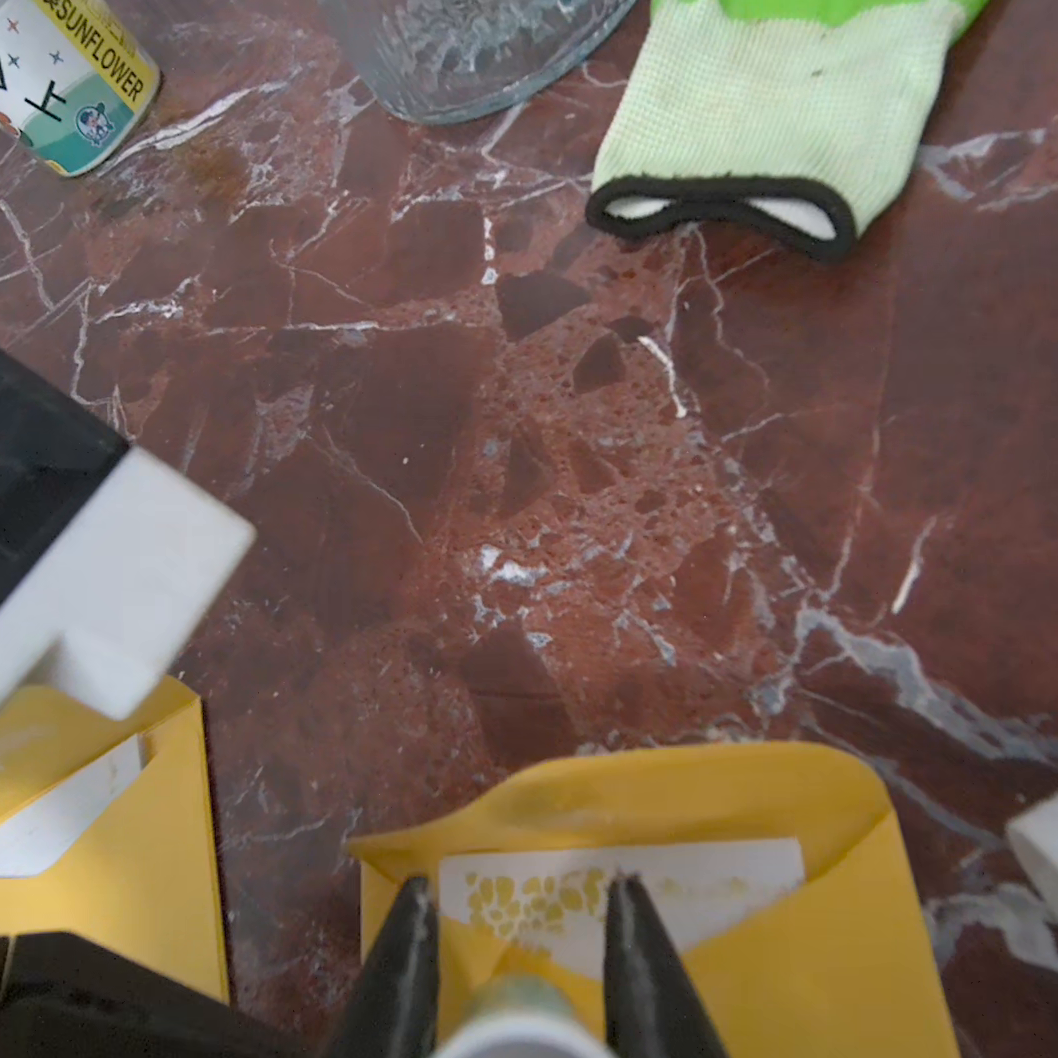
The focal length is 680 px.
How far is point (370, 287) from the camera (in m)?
0.23
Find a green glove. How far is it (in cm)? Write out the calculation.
Position in the image: (796, 73)
Endpoints: (651, 14), (930, 111)
Size in pixels = √((930 - 651)² + (111 - 14)²) = 295 px
Actual size ≈ 7.8 cm
Depth = focal length × actual size / size in pixels = 680 × 7.8 / 295 = 18.0 cm
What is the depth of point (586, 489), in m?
0.17
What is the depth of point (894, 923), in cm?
11.3
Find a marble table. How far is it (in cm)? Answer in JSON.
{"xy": [1036, 438], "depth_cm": 13.5}
